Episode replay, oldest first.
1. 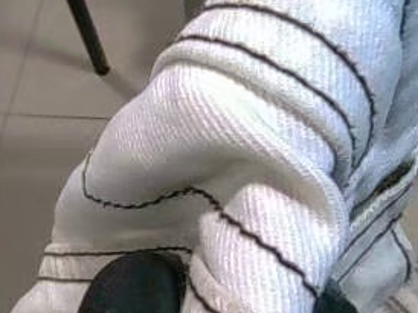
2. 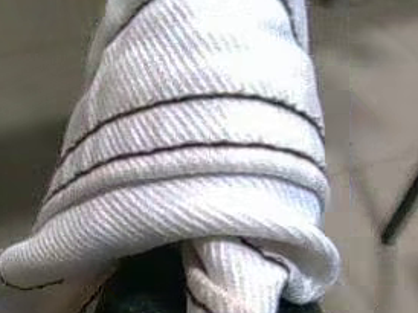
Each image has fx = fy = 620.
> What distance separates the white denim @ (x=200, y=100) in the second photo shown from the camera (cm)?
Close to 7.1 centimetres.
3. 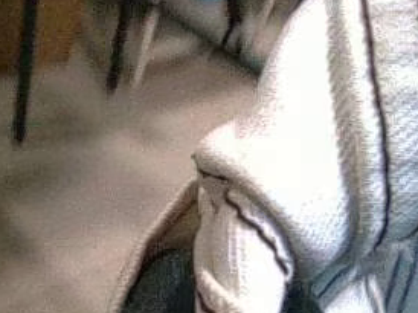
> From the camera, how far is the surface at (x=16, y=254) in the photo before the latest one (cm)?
The camera is 8.0 centimetres from the surface at (x=16, y=254) in the photo before the latest one.
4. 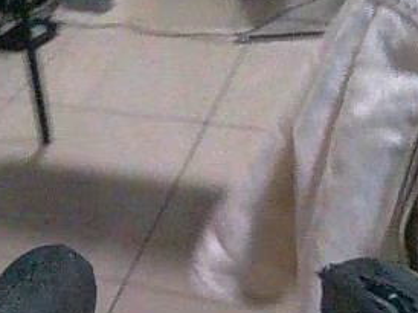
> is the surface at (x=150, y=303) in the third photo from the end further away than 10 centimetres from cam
nope
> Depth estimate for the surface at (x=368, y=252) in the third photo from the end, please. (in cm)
That's 108.4 centimetres.
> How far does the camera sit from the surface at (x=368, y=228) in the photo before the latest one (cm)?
The camera is 7.5 centimetres from the surface at (x=368, y=228) in the photo before the latest one.
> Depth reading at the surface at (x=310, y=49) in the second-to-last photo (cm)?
7.7 centimetres, roughly.
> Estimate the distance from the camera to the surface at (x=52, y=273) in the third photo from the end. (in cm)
Roughly 7.3 centimetres from the viewpoint.
